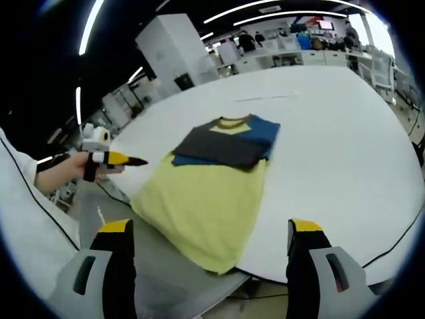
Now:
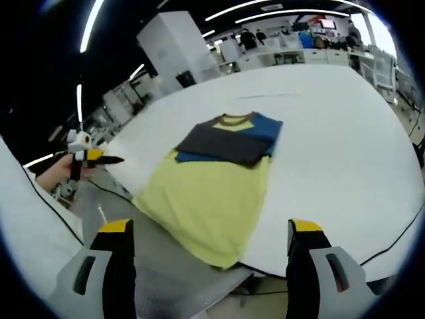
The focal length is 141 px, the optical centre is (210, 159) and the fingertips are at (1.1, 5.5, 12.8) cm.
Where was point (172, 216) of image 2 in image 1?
[169, 220]
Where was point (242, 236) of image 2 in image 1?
[238, 240]
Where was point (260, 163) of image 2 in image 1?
[257, 166]
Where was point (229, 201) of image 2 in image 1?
[225, 205]
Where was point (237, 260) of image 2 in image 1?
[233, 265]
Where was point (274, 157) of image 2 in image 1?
[271, 160]
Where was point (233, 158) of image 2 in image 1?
[230, 162]
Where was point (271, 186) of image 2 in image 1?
[269, 189]
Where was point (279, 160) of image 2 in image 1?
[276, 163]
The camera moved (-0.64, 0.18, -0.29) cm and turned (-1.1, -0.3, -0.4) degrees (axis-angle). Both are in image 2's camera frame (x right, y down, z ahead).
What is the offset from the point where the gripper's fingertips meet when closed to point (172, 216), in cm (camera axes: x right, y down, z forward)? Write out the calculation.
In image 1: (169, 220)
Lens distortion: small
With the camera's turn undone = (169, 220) rotated by (1.1, 0.3, 0.4) degrees = (170, 216)
Parallax in x = 170 − 172 = -2 px, too small to triangulate
Depth by eye ≈ 29.1 cm
Right of the camera ≈ -8.3 cm
Down from the camera ≈ 12.8 cm
Offset = (right, down, depth) − fingertips = (-8.3, 12.8, 29.1) − (1.1, 5.5, 12.8) = (-9.4, 7.3, 16.3) cm
Between the fingers? no
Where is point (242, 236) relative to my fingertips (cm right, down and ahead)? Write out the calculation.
In image 1: (238, 240)
Lens distortion: too large to triangulate
Depth by eye ≈ 20.2 cm
Right of the camera ≈ 5.2 cm
Down from the camera ≈ 12.6 cm
Offset = (right, down, depth) − fingertips = (5.2, 12.6, 20.2) − (1.1, 5.5, 12.8) = (4.1, 7.1, 7.4) cm
Between the fingers? no
